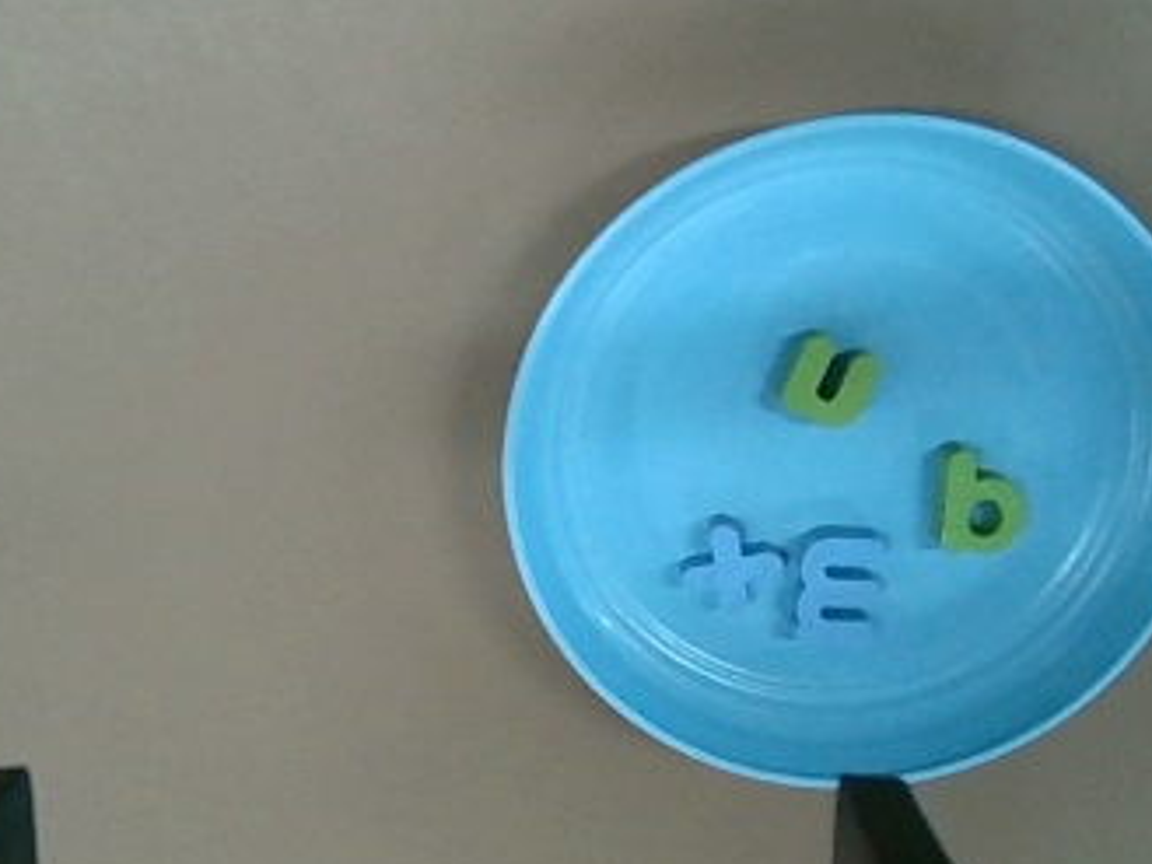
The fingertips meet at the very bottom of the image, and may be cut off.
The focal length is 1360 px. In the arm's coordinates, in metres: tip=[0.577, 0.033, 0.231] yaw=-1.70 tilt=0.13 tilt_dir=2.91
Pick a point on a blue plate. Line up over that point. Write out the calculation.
Blue plate: at (814, 571)
Spot straight below the gripper: (494, 373)
Offset right in the image ~ 0.093 m
Offset up in the image ~ -0.059 m
Image right, in the arm's axes = (cos(yaw), sin(yaw)) = (cos(-1.70), sin(-1.70)) = (-0.129, -0.992)
Image up, in the arm's axes = (-sin(yaw), cos(yaw)) = (0.992, -0.129)
Move = offset right * image right + offset up * image up = 0.093 * (-0.129, -0.992) + (-0.059) * (0.992, -0.129) = (-0.071, -0.085) m
Target = tip + move = (0.577, 0.033) + (-0.071, -0.085) = (0.506, -0.052) m
Length of the move = sqrt((-0.071)**2 + (-0.085)**2) = 0.111 m
Already lined up (within 0.02 m)? 0.111 >= 0.02, so no
